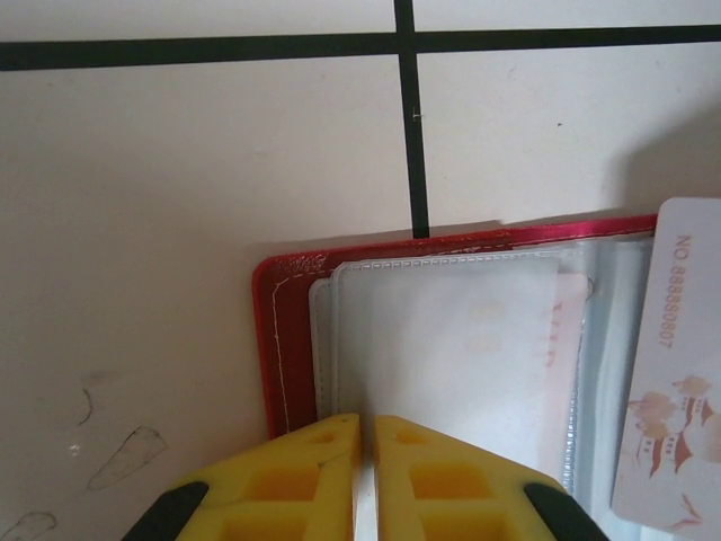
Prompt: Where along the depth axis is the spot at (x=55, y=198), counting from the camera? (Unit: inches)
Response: About 2.8 in

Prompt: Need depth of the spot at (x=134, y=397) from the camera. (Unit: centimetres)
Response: About 8.2 cm

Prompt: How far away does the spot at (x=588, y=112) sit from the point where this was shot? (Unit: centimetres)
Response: About 10.4 cm

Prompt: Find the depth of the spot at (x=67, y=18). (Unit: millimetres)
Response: About 68 mm

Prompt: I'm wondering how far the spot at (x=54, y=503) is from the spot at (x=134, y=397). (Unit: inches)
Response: About 0.9 in

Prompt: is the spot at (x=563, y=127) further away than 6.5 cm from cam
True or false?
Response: True

